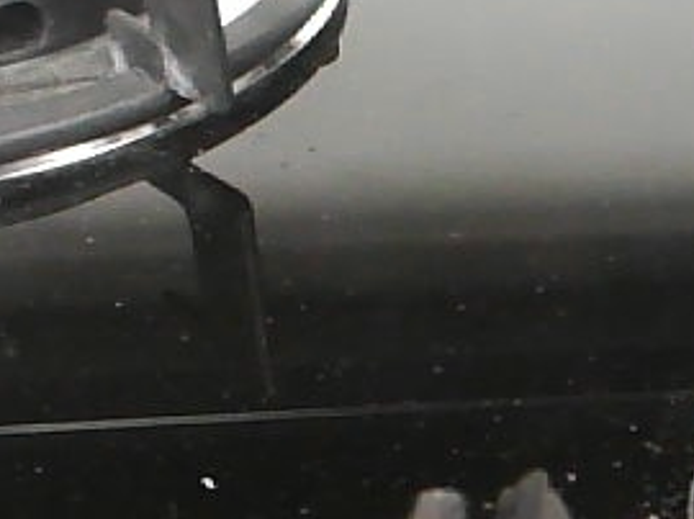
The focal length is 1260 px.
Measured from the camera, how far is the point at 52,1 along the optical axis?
1.022 feet

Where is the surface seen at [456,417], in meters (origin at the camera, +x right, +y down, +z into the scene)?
(0.018, 0.026, 0.205)

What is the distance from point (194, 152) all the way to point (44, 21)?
0.193 feet

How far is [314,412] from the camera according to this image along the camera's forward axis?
0.692 feet

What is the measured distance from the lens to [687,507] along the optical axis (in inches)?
7.07

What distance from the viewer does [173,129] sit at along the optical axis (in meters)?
0.291

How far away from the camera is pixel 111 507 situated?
19.7 cm

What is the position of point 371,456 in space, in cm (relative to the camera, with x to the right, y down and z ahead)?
(0.4, 3.1, 19.9)

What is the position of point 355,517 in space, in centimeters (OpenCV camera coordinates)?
(0.1, 3.8, 18.8)

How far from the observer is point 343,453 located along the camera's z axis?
7.90 inches

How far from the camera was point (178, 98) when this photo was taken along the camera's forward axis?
0.292 metres

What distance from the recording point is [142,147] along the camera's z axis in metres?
0.285

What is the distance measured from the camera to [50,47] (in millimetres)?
312
